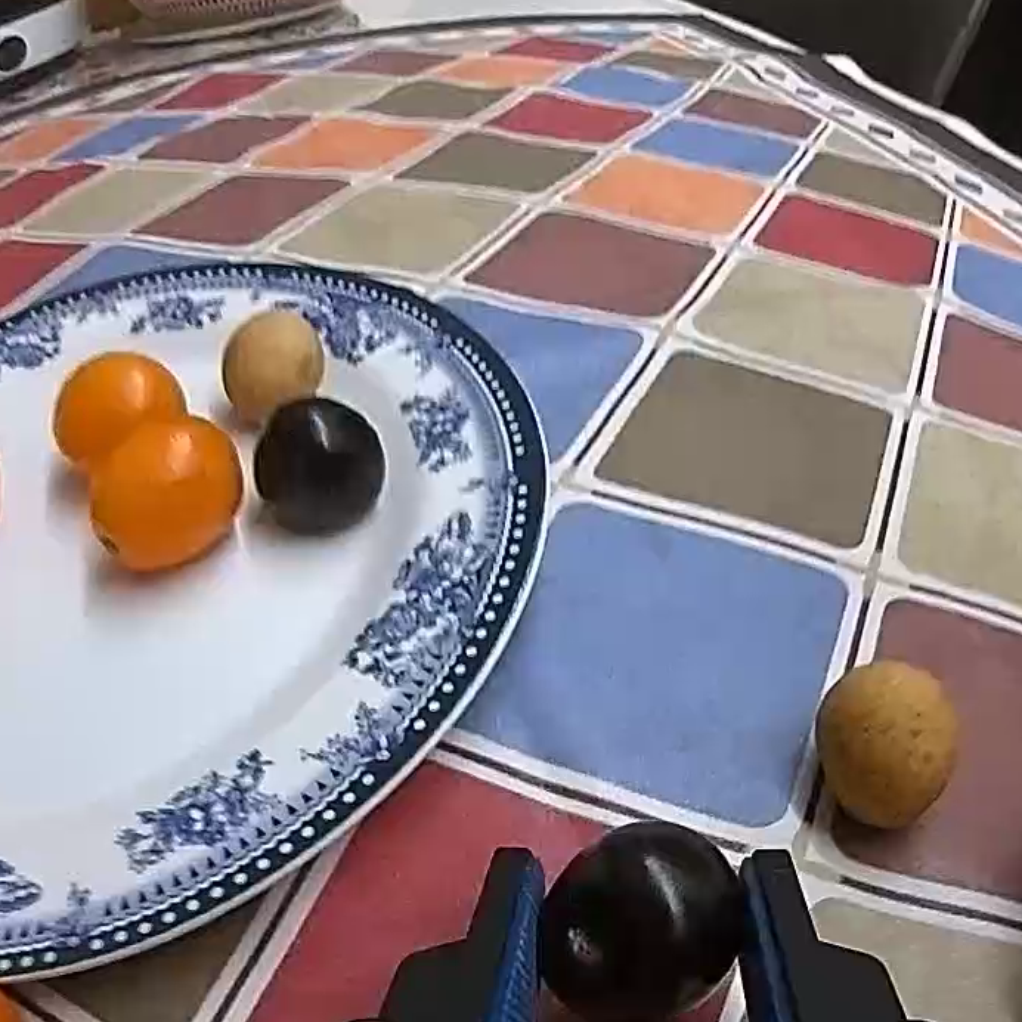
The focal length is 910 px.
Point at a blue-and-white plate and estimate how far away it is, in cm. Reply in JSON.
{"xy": [104, 759], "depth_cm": 14.5}
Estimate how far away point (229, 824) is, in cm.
13.2
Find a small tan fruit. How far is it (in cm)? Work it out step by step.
Position in the image: (883, 725)
Edge pixels: (886, 660), (886, 827)
Size in pixels = 827 - 660 = 167 px
Real size ≈ 2.8 cm
Distance = focal length × real size / size in pixels = 910 × 2.8 / 167 = 15.3 cm
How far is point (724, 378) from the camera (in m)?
0.243
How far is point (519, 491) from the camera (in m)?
0.184
